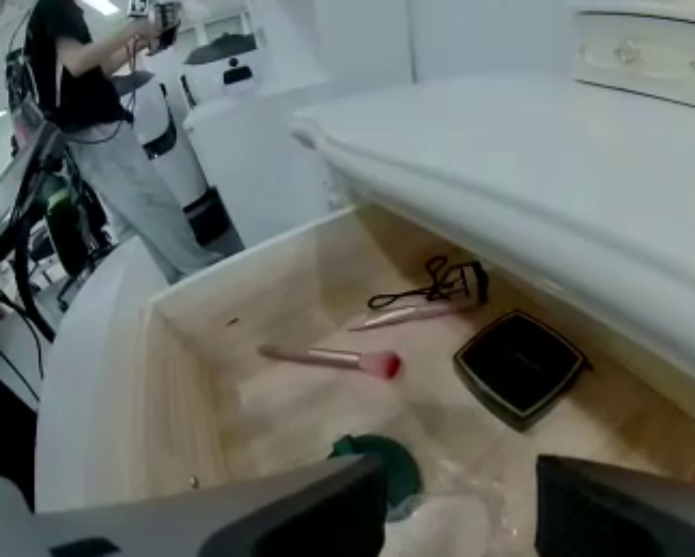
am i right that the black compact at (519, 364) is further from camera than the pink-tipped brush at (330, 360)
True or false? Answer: false
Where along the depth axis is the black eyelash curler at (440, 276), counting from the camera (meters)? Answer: Its depth is about 0.266 meters.
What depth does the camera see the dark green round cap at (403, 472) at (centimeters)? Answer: It's 15.9 centimeters away.
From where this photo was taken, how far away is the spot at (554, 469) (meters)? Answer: Around 0.071 meters.
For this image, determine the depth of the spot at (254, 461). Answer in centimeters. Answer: Depth: 19.5 centimeters.
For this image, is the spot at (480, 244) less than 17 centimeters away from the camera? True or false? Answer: true
